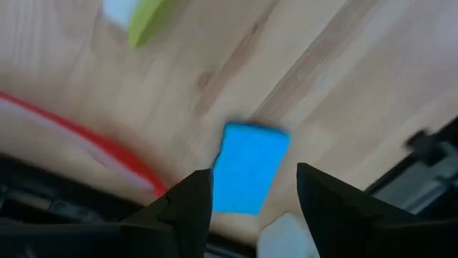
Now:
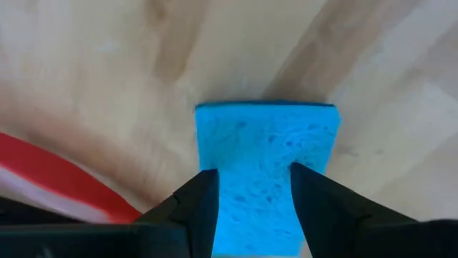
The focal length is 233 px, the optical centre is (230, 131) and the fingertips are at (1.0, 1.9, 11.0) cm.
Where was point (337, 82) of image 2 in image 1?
[277, 120]
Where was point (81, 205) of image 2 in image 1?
[135, 176]
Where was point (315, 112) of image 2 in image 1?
[276, 136]
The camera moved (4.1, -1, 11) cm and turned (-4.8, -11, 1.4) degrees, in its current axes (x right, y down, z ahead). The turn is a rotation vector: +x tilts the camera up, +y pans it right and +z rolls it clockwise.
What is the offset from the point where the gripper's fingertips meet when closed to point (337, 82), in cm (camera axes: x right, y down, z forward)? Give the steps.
Same point in image 1: (277, 120)
Lens distortion: small, but the parallax is too slight for a reliable depth
Estimated depth ≈ 10.4 cm
Right of the camera = (x − centre x) × depth ÷ focal length = (337 − 230) × 10.4 ÷ 233 = 4.8 cm
Down from the camera = (y − centre y) × depth ÷ focal length = (82 − 131) × 10.4 ÷ 233 = -2.2 cm
Offset = (right, down, depth) − fingertips = (4.8, -2.2, 10.4) − (1.0, 1.9, 11.0) = (3.8, -4.1, -0.6) cm
If I closed now, would that point be between the fingertips? no
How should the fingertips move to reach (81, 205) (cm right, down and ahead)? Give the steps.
Same point in image 1: (135, 176)
Lens distortion: small
With the camera's turn undone = (135, 176) rotated by (4.8, 11, -1.4) degrees = (186, 156)
Shift in x = 186 − 81 = 105 px
Pixels from centre = 186 − 230 = -44 px
Depth = (focal length × move right − pixels from centre × move ahead) ÷ shift = (233 × 4.1 − (-44) × 11) ÷ 105 = (955.3 − (-484)) ÷ 105 = 1439.3 ÷ 105 = 13.7 cm
Right of the camera = (x − centre x) × depth ÷ focal length = (81 − 230) × 13.7 ÷ 233 = -8.8 cm
Down from the camera = (y − centre y) × depth ÷ focal length = (205 − 131) × 13.7 ÷ 233 = 4.4 cm
Offset = (right, down, depth) − fingertips = (-8.8, 4.4, 13.7) − (1.0, 1.9, 11.0) = (-9.8, 2.5, 2.7) cm
If I closed now, would that point be between the fingertips? no
